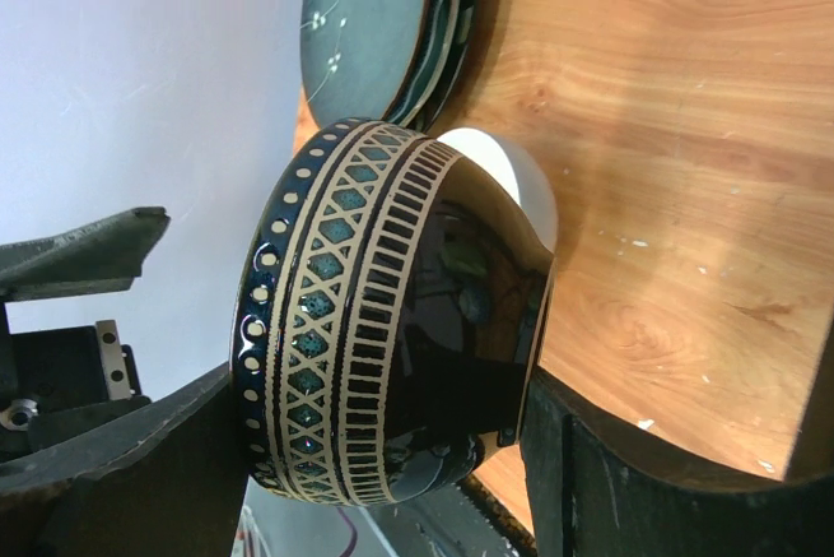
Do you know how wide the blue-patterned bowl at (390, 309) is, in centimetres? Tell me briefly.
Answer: Something like 6.7 centimeters.
